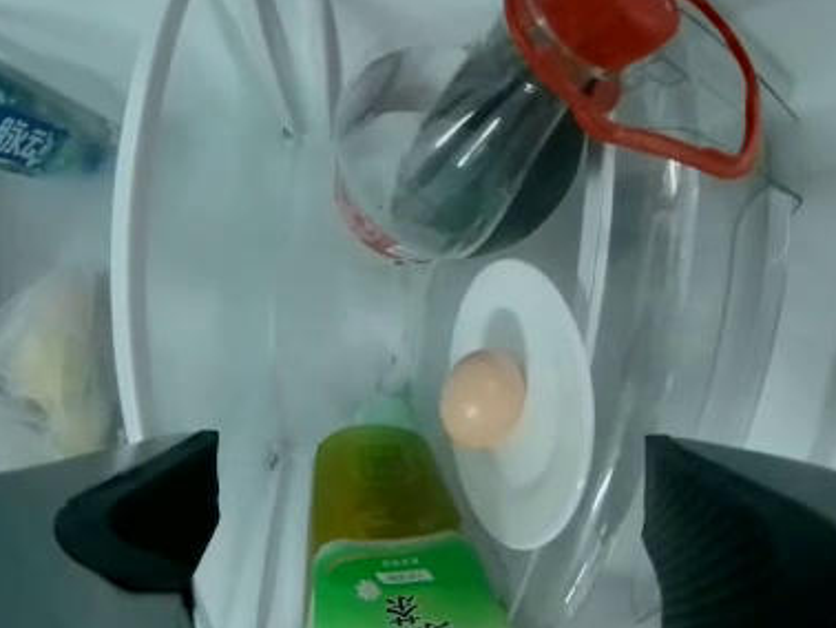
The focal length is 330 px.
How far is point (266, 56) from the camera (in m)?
0.18
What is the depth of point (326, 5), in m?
0.14
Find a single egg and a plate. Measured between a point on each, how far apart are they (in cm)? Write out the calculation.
Single egg: at (483, 396), depth ≈ 16.2 cm
Plate: at (534, 436), depth ≈ 15.7 cm
Difference in the image plane ≈ 3.3 cm
Depth difference = 16.2 - 15.7 = 0.5 cm
Straight-line distance = sqrt(difference in the image plane^2 + depth difference^2) = sqrt(3.3^2 + 0.5^2) = 3.3 cm
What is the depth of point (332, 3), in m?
0.14
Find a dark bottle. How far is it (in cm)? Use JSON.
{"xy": [485, 149], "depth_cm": 9.6}
